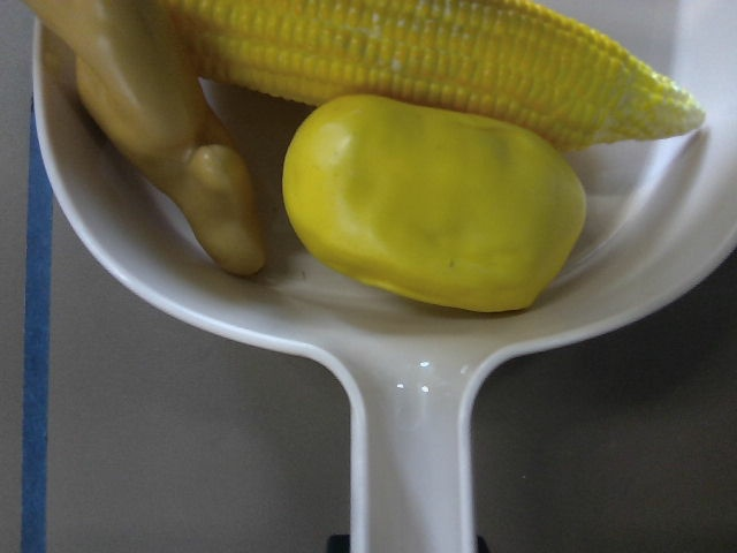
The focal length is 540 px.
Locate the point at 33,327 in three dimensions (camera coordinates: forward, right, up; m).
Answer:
(0.205, -0.129, -0.018)

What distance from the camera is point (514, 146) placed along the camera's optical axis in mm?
153

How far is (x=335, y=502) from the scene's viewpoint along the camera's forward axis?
203 mm

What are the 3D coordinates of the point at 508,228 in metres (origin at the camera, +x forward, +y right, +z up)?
(0.151, 0.039, 0.014)

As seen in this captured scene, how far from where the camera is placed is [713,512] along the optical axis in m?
0.200

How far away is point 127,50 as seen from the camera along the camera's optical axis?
0.138 m

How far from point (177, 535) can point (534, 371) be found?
14.9 centimetres

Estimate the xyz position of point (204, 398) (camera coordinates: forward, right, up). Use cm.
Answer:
(20.4, -6.3, -4.5)

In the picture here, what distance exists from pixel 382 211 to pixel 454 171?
0.074 feet

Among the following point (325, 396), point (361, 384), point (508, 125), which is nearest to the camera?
point (361, 384)

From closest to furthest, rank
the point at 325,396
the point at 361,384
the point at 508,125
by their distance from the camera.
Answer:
the point at 361,384 < the point at 508,125 < the point at 325,396

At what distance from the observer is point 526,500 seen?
20.1cm

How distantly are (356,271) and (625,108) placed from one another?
0.315 ft

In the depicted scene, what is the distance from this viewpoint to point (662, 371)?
0.201m

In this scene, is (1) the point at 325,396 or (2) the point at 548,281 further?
(1) the point at 325,396

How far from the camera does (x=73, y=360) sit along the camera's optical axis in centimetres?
20.5

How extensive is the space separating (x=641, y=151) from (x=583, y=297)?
0.068 meters

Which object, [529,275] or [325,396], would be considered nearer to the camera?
[529,275]

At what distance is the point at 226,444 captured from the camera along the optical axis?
0.204 meters

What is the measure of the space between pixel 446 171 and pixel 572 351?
0.316ft

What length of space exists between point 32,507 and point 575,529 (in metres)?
0.207

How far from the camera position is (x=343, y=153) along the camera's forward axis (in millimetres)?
147
